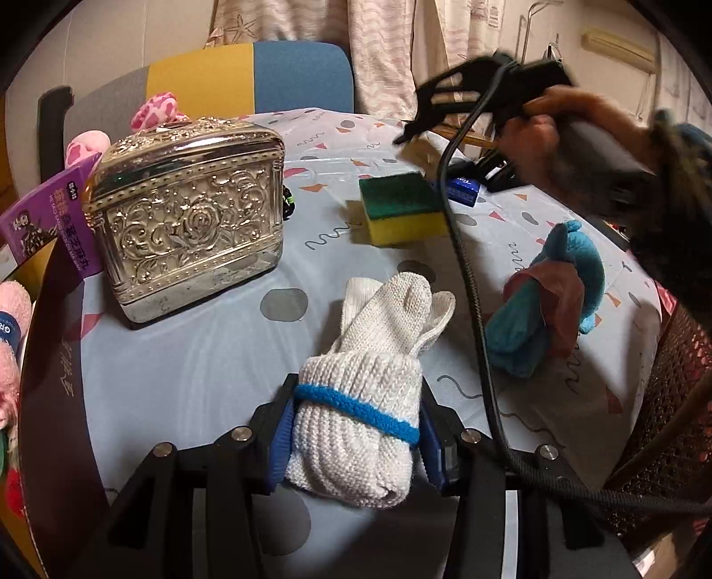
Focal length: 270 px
The photo places pixel (x=448, y=458) at a depth of 70 millimetres.
The straight-line distance between pixel (x=387, y=492) and pixel (x=448, y=458) is 25 millimetres.
The camera's distance to pixel (x=387, y=492) comes out to 78 millimetres.
The distance from the camera to pixel (x=262, y=314) is 158 millimetres.
When pixel (x=371, y=140) and pixel (x=520, y=240) are compared by distance to the camera, the closer is pixel (x=520, y=240).
distance from pixel (x=235, y=90) to pixel (x=371, y=140) is roughly 584 millimetres
The real-world distance between pixel (x=262, y=314) and pixel (x=288, y=92) is approximately 938 millimetres.
